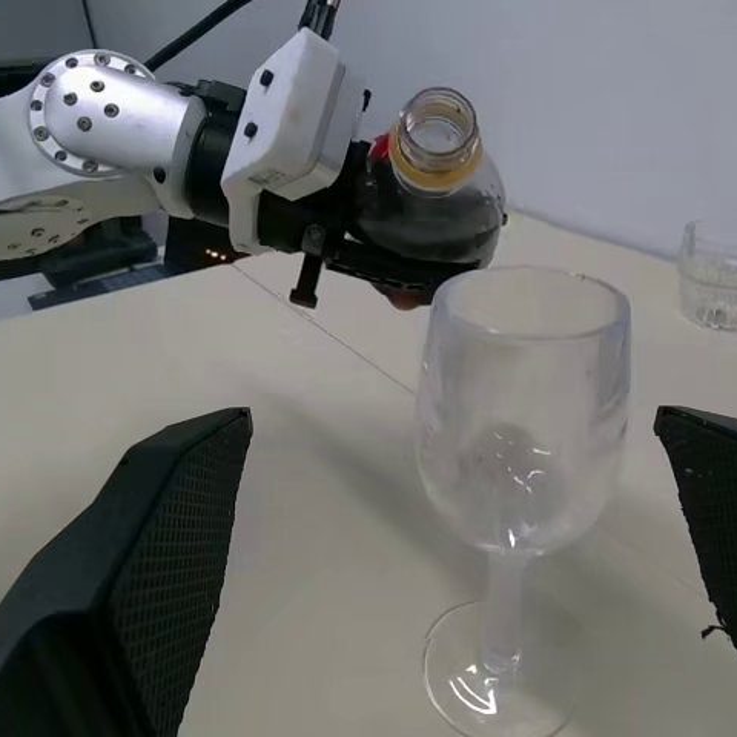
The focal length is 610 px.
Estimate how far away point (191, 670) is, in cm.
7.5
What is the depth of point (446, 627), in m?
0.296
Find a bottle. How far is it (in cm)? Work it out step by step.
Pixel: (433, 200)
Edge pixels: (414, 258), (465, 98)
Apparent size = √((465 - 414)² + (258 - 98)²) = 168 px
Actual size ≈ 6.3 cm
Depth = focal length · actual size / apparent size = 610 · 6.3 / 168 = 22.9 cm
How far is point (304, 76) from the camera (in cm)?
21.2
